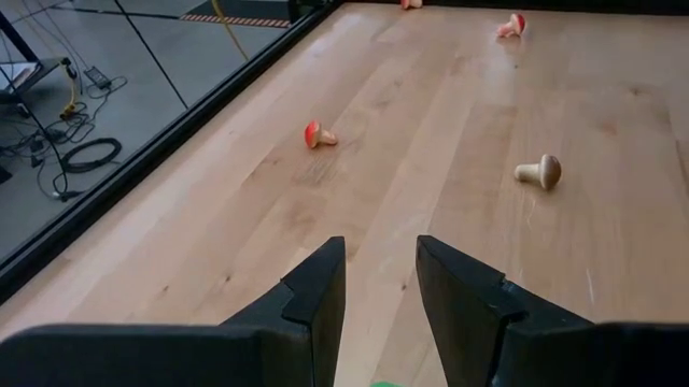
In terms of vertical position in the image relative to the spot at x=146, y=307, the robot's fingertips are further up.
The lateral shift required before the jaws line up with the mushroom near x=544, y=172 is 15.5 centimeters to the right.
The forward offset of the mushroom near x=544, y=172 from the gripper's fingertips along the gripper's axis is 18.7 centimeters.
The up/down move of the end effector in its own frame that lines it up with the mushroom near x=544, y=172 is 2.5 centimeters down.
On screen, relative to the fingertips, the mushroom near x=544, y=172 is higher.
